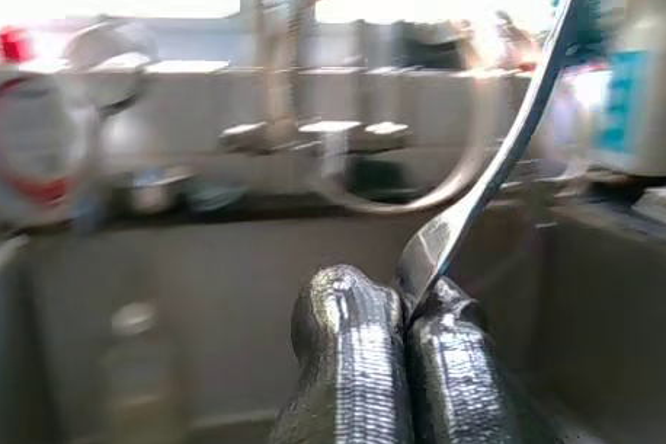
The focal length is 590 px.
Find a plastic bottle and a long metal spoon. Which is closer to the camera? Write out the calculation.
Plastic bottle: pixel (146, 419), depth ≈ 51.6 cm
Long metal spoon: pixel (418, 268), depth ≈ 9.7 cm
Depths: 9.7 < 51.6
Answer: long metal spoon
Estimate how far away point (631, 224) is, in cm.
52.6
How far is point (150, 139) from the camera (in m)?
0.557
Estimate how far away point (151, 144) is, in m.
0.559
